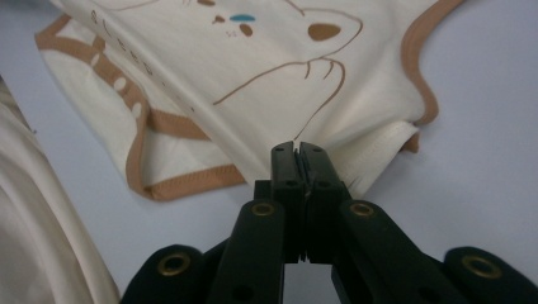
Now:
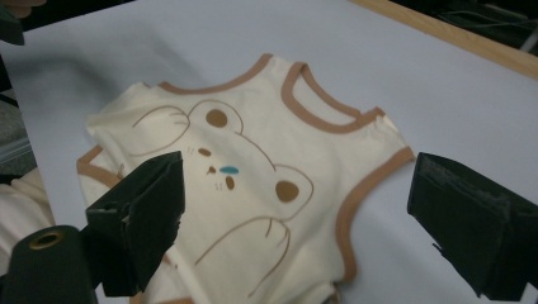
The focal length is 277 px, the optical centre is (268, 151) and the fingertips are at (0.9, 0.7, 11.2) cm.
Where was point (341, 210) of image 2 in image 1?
[405, 42]
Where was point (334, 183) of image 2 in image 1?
[388, 16]
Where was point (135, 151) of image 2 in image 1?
[112, 6]
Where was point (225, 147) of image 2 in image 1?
out of view
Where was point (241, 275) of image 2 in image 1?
[277, 116]
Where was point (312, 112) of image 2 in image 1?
out of view
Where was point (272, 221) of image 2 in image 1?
[310, 63]
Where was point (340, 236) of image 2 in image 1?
[409, 70]
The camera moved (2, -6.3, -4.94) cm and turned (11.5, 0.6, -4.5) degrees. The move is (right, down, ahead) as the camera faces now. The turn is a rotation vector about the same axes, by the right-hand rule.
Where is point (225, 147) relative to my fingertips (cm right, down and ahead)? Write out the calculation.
Same point in image 1: out of view, so can't triangulate
Depth ≈ 27.2 cm
Right of the camera = (x - centre x) * depth / focal length = (225 - 268) * 27.2 / 277 = -4.2 cm
Down from the camera = (y - centre y) * depth / focal length = (147 - 151) * 27.2 / 277 = -0.4 cm
Offset = (right, down, depth) - fingertips = (-4.2, -0.4, 27.2) - (0.9, 0.7, 11.2) = (-5.1, -1.1, 16.0) cm
Between the fingers? no
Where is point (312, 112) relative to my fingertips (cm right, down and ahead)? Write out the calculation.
Same point in image 1: out of view, so can't triangulate
Depth ≈ 30.0 cm
Right of the camera = (x - centre x) * depth / focal length = (312 - 268) * 30.0 / 277 = 4.8 cm
Down from the camera = (y - centre y) * depth / focal length = (112 - 151) * 30.0 / 277 = -4.2 cm
Offset = (right, down, depth) - fingertips = (4.8, -4.2, 30.0) - (0.9, 0.7, 11.2) = (3.9, -4.9, 18.8) cm
Between the fingers? no
